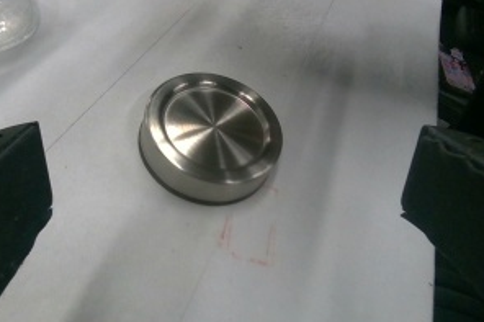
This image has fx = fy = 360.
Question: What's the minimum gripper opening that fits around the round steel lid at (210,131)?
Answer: 67 mm.

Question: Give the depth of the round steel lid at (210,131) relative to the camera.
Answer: 177 mm.

